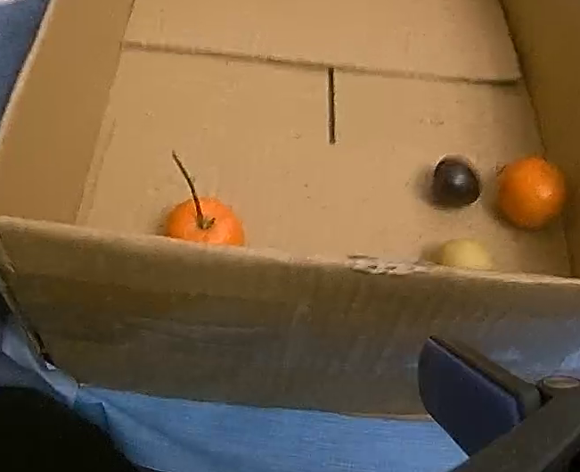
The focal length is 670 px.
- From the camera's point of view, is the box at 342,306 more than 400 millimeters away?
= no
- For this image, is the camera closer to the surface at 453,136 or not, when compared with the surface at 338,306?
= no
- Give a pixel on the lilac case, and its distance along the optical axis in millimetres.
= lilac case not visible
